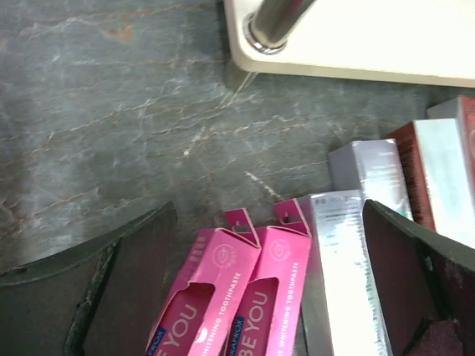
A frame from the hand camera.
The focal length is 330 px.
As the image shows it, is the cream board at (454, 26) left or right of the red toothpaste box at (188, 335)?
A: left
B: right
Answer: B
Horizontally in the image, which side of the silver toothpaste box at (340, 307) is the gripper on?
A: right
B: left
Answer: B
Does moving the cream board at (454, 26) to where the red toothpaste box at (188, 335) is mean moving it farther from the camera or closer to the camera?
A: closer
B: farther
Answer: A
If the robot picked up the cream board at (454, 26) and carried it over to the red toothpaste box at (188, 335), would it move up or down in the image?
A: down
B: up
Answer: A
